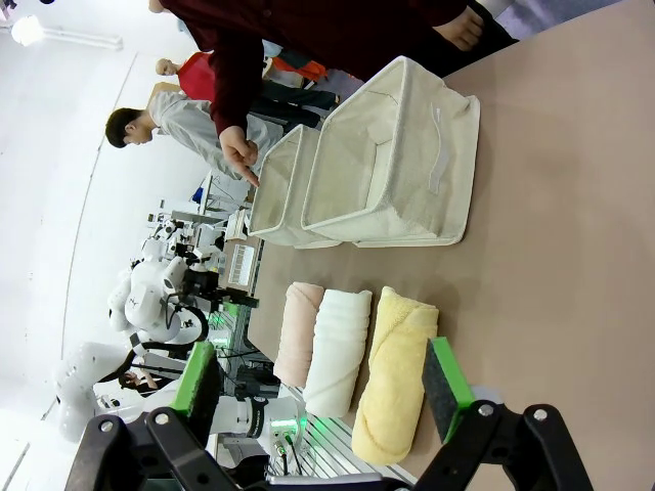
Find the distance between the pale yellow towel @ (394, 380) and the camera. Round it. ~17 in
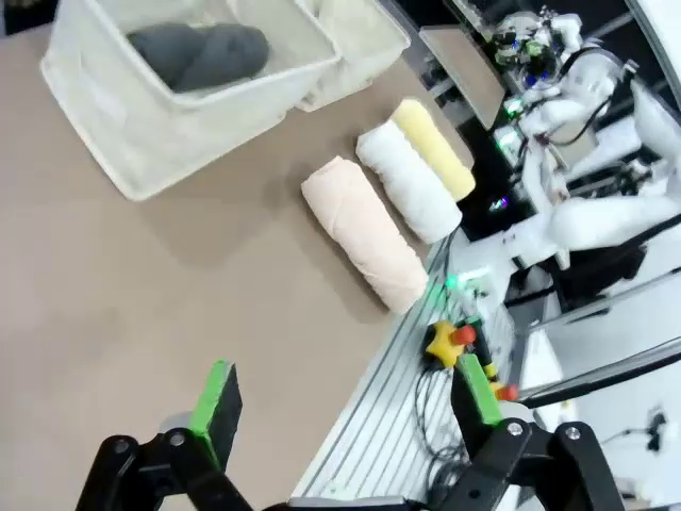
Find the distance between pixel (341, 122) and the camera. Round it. ~24 in
